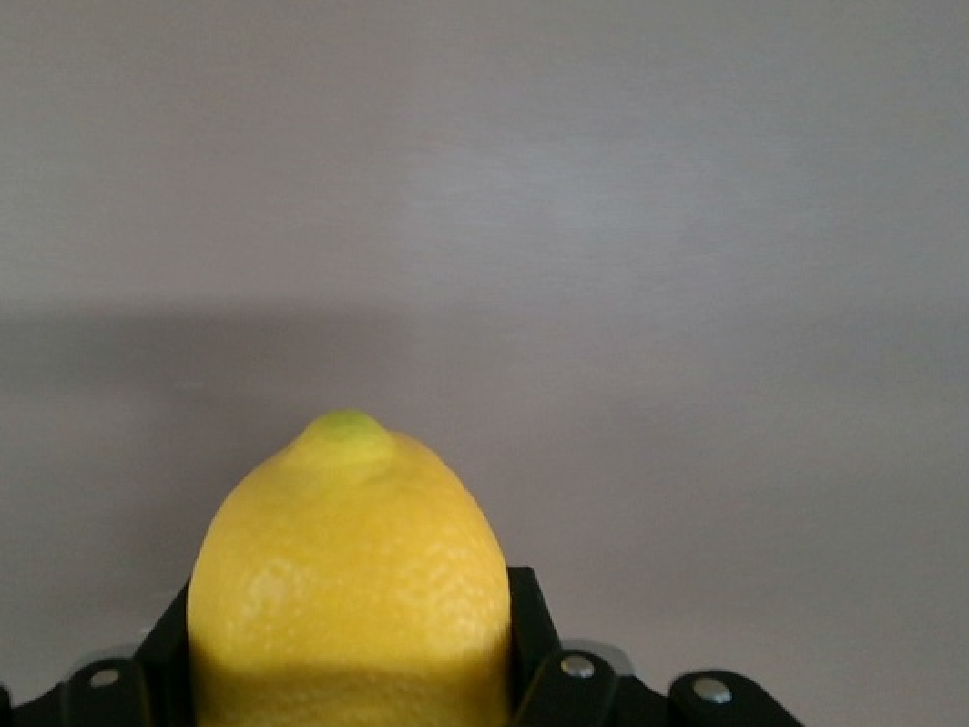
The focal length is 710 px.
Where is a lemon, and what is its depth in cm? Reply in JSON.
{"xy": [350, 602], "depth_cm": 11.7}
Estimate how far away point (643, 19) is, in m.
0.250
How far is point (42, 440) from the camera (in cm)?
26.2
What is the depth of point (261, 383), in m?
0.261
